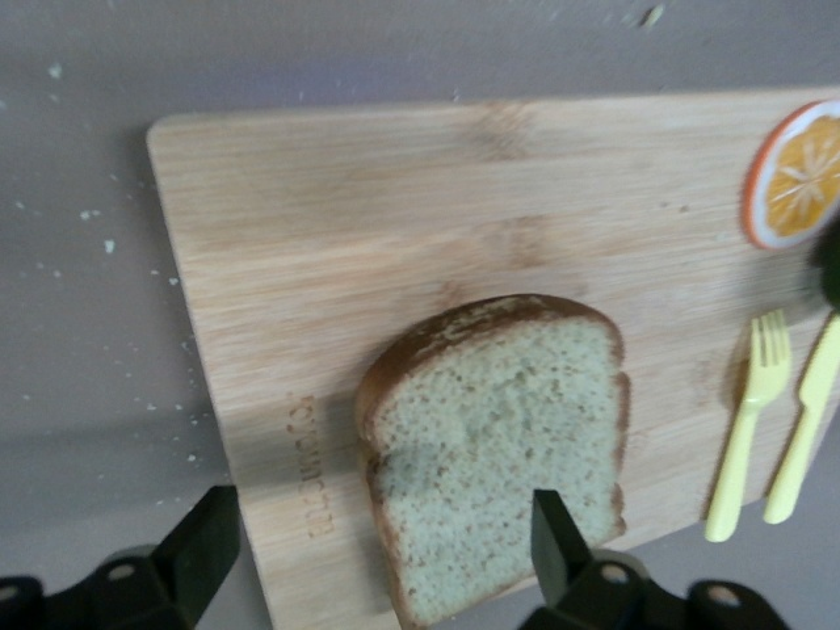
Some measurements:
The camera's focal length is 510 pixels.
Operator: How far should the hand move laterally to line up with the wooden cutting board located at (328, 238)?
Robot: 1.7 centimetres to the left
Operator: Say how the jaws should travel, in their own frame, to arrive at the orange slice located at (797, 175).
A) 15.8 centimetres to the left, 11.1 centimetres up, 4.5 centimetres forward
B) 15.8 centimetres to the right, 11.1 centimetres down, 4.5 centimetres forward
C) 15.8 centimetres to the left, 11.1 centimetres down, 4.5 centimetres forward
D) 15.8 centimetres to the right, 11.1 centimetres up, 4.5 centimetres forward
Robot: D
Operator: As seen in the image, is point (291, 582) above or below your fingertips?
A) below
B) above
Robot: A
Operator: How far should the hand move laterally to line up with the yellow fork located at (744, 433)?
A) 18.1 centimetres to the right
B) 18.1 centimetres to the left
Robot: A
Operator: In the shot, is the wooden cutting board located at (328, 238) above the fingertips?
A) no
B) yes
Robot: B
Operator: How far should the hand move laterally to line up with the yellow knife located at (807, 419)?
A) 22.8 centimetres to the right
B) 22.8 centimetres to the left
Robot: A
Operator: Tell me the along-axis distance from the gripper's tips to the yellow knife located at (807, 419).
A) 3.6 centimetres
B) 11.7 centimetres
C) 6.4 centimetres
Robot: B
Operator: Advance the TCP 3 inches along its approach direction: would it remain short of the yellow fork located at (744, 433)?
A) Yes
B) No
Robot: A
